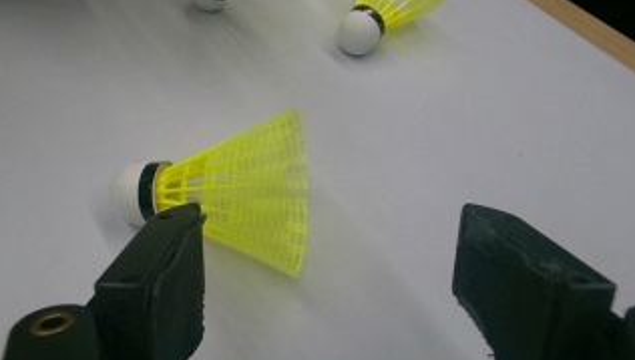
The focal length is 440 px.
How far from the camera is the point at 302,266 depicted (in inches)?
7.31

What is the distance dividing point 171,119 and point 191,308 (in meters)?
0.160

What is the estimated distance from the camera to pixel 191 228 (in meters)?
0.088

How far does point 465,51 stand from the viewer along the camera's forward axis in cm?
32.4

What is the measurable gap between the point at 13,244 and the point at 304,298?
4.68 inches

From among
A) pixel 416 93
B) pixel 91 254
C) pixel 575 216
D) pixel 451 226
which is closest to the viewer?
pixel 91 254

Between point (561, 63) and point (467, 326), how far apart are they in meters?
0.246

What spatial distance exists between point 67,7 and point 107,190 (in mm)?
151

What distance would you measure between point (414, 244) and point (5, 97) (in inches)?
8.48

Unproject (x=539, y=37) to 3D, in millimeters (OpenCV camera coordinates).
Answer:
(174, -112, 359)

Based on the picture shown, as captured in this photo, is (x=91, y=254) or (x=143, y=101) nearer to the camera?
(x=91, y=254)

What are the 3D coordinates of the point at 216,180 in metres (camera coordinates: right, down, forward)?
(-0.037, 0.000, 0.157)

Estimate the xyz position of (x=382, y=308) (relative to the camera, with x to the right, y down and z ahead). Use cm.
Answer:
(2.7, 5.4, 18.2)

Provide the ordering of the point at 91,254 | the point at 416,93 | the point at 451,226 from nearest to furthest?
the point at 91,254 → the point at 451,226 → the point at 416,93

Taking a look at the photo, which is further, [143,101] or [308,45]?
[308,45]

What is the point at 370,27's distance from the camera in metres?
0.277

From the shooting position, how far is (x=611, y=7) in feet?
4.776

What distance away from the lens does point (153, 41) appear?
0.264m

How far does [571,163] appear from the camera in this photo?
26.7 cm

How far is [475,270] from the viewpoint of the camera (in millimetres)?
93

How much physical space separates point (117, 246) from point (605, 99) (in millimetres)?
330

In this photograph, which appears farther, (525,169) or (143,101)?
(525,169)

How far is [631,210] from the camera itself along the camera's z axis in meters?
0.252
